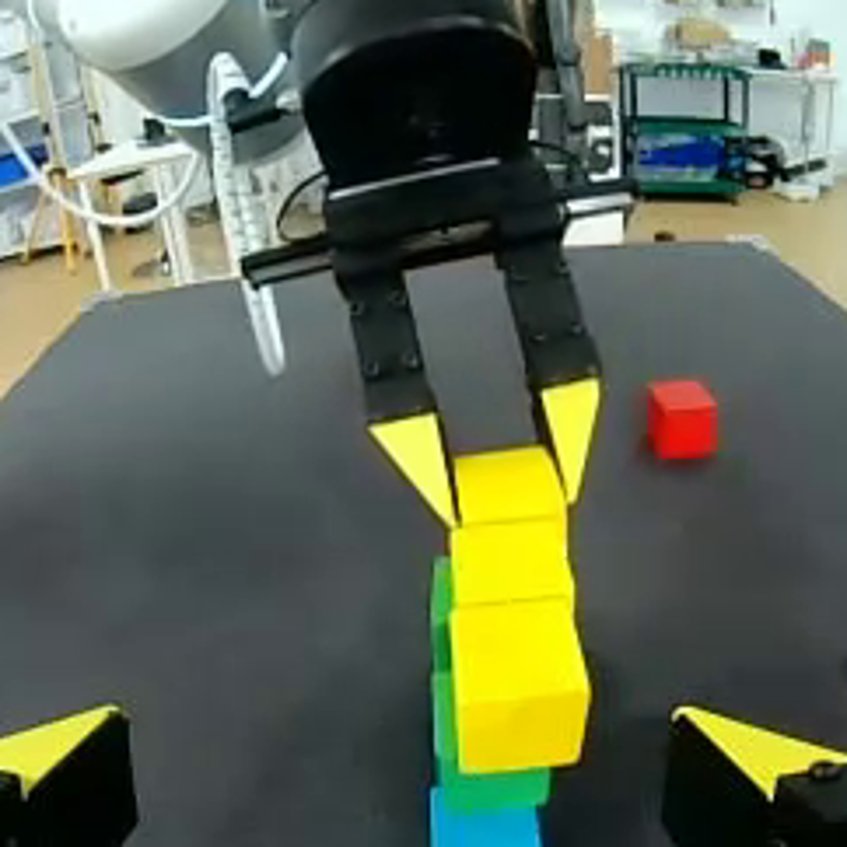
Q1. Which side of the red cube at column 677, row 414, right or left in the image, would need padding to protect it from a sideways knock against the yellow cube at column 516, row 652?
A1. left

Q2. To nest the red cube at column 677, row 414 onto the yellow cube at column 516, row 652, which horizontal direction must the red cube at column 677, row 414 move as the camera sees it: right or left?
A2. left

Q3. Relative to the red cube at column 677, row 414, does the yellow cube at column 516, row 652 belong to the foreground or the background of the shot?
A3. the foreground

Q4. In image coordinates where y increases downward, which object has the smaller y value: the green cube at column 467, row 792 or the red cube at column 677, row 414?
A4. the red cube

